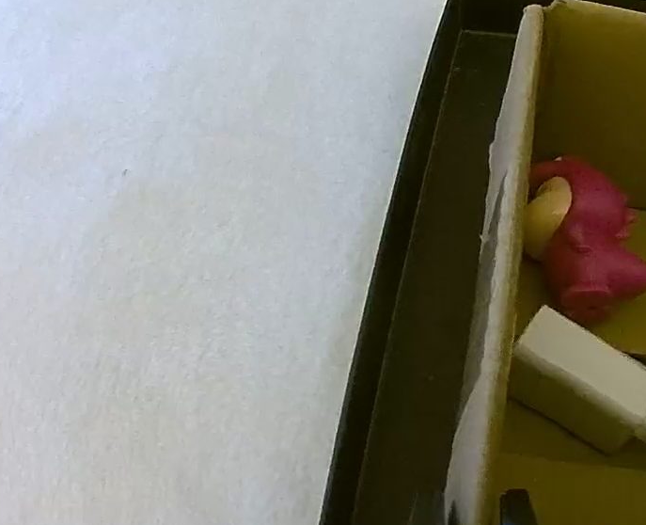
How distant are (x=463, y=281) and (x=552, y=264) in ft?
0.14

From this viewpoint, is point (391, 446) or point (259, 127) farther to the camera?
point (259, 127)

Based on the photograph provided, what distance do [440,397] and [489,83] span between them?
0.15 metres

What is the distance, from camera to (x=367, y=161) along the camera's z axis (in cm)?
30.3

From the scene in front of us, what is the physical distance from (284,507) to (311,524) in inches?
0.45

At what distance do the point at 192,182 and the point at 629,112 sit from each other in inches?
7.37

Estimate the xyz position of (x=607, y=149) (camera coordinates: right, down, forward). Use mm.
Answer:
(102, -43, 239)

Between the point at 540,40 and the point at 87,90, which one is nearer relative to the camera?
the point at 540,40

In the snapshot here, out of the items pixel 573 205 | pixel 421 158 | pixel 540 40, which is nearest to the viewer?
pixel 540 40

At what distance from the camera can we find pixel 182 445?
9.83 inches

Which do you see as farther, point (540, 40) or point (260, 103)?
point (260, 103)

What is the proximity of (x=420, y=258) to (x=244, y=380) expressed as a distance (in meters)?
0.08

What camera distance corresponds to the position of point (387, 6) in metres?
0.36

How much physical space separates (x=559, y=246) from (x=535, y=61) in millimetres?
70

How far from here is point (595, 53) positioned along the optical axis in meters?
0.21

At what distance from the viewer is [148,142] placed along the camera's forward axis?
1.088ft

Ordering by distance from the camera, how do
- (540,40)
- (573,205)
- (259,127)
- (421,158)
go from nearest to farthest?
1. (540,40)
2. (573,205)
3. (421,158)
4. (259,127)

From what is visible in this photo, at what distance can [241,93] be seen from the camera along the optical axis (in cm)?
33.8

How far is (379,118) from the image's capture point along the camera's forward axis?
0.32 m

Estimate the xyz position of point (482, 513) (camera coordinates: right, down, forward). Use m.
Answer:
(0.029, 0.047, 0.124)

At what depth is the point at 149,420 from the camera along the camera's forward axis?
0.26 meters

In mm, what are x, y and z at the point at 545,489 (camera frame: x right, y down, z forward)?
(69, 71, 204)

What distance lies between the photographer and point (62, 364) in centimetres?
27.6
